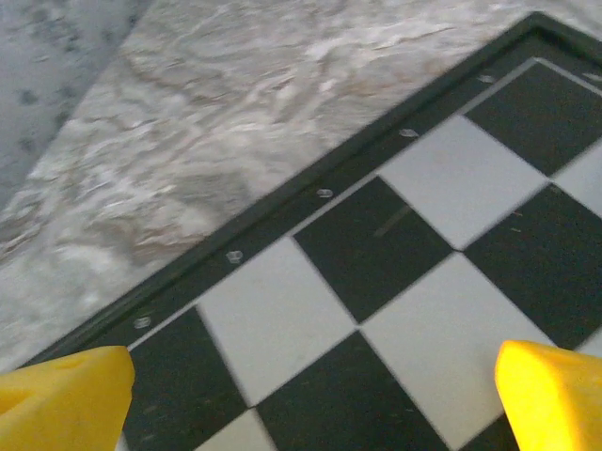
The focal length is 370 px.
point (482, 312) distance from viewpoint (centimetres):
11
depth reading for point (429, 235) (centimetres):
12
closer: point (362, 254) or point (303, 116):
point (362, 254)
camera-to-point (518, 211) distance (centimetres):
12
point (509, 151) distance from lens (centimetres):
13
